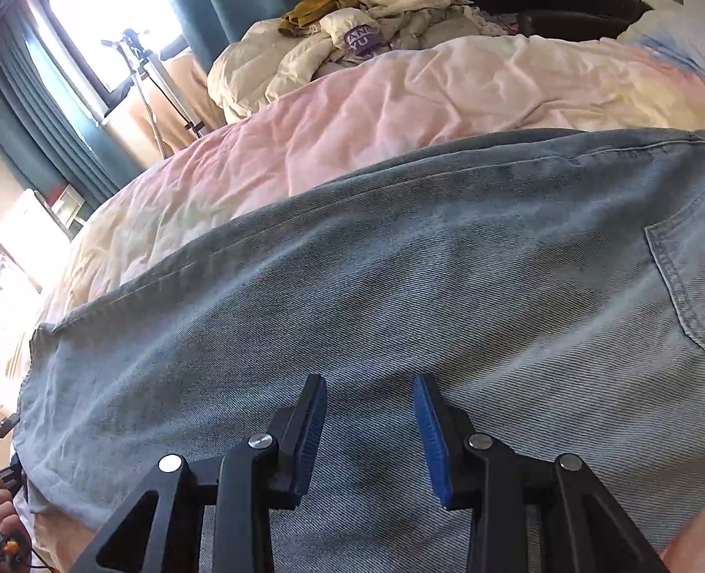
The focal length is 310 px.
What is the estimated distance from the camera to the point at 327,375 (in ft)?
0.453

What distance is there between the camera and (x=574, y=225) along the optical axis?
0.126 m

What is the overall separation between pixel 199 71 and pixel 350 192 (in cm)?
138.0

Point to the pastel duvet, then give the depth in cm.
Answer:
(411, 103), 27.9 cm

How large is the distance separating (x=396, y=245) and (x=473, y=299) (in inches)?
2.01

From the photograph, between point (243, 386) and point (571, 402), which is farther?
point (243, 386)

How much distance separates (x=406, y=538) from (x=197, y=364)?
0.477 feet

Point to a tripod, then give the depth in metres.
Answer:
[158,78], 0.778 metres

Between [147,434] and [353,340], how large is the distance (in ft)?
0.503

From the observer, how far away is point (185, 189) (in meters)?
0.347

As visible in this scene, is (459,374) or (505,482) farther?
(459,374)

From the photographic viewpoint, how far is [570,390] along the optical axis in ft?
0.305

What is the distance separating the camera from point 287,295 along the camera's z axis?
16.8cm

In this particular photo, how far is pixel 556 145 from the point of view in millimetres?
157

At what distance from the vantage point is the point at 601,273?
0.111 meters

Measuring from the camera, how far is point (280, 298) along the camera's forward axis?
168 mm

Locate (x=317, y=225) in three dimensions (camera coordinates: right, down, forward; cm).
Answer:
(-2.2, -3.7, 18.7)

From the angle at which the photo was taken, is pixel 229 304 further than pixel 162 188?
No

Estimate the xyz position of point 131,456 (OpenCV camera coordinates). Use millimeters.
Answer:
(-154, 112, 148)
